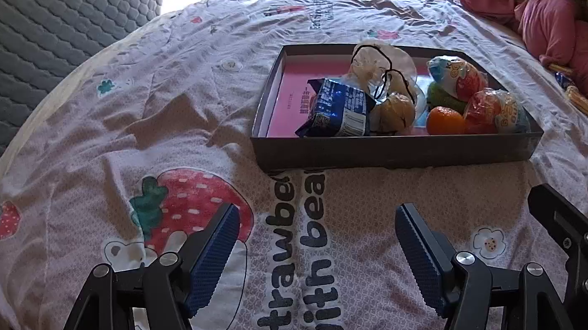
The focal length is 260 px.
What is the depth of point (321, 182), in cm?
19.9
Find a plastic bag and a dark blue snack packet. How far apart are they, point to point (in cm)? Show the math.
Plastic bag: pixel (492, 111), depth ≈ 21.2 cm
Dark blue snack packet: pixel (341, 109), depth ≈ 21.4 cm
Offset in the image plane ≈ 15.1 cm
Depth offset = 21.4 − 21.2 = 0.2 cm
Straight-line distance = √(offset in the image plane² + depth offset²) = √(15.1² + 0.2²) = 15.1 cm
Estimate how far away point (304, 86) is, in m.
0.328
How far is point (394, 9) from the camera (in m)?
0.650
